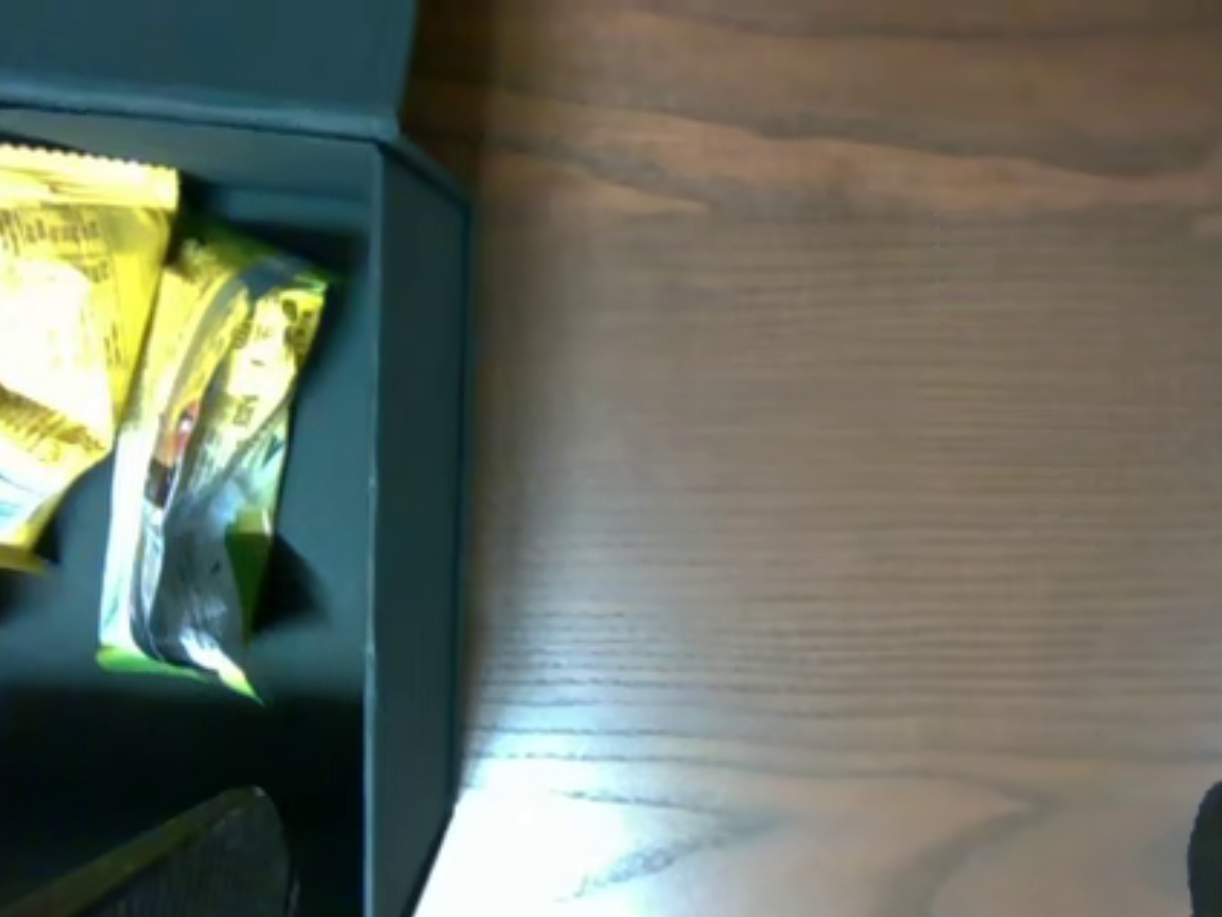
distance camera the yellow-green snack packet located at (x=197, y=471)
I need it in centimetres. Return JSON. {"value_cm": 22.4}
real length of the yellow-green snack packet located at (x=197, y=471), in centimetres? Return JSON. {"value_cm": 10.9}
